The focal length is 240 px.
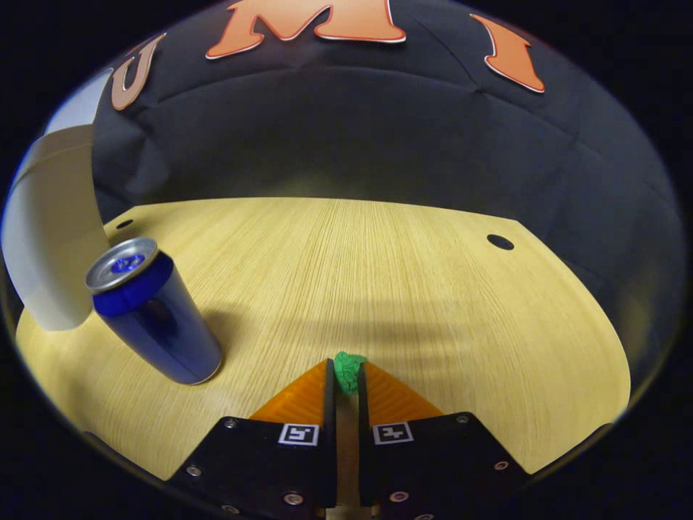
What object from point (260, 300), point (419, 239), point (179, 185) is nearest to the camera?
point (260, 300)

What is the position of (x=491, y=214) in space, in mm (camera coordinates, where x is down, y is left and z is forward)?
(-129, -361, 481)

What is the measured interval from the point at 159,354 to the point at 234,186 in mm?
462

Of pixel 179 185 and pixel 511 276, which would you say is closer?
pixel 511 276

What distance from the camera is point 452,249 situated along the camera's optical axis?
1.095 feet

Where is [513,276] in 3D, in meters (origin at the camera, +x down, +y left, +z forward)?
(0.027, -0.252, 0.281)

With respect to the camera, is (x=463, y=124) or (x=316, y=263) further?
(x=463, y=124)

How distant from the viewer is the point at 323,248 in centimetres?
31.3

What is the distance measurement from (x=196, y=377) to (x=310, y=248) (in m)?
0.229

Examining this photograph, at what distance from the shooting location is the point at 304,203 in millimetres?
456

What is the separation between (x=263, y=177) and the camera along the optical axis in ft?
1.450

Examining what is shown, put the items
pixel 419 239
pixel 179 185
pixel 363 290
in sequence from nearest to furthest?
pixel 363 290
pixel 419 239
pixel 179 185

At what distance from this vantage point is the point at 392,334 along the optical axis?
0.646 ft

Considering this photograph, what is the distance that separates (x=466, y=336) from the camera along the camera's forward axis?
0.638 ft

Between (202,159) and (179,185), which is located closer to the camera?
(202,159)

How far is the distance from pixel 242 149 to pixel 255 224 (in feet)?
0.649

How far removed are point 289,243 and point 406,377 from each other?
24.7 centimetres

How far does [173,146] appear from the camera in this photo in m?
0.354

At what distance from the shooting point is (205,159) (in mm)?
395

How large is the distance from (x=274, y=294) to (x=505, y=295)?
0.285 metres

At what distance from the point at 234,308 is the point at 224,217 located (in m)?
0.263

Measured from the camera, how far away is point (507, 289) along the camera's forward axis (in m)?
0.257

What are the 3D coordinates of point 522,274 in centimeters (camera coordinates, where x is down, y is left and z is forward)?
(2.3, -28.1, 28.8)
